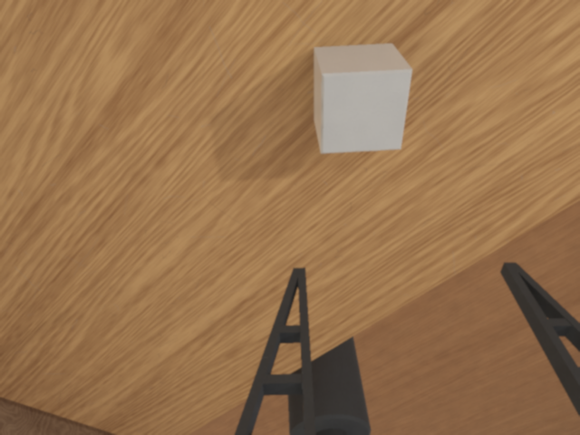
Operator: What is the forward (approach-axis) distance from the jaw tips to the block at column 360, row 97? Use cm.
Robot: 9.8
Operator: Which of these is nearer to the robot's fingertips: the spot at pixel column 349, row 137 or the spot at pixel column 37, row 311?
Robot: spot at pixel column 349, row 137
Operator: Forward gap along the gripper's pointing direction between gripper tips and the spot at pixel column 178, row 148? Use cm.
Robot: 13.7
Operator: What's the sideways correction so the jaws line up with the spot at pixel column 178, row 148? Use cm.
Robot: left: 10.1
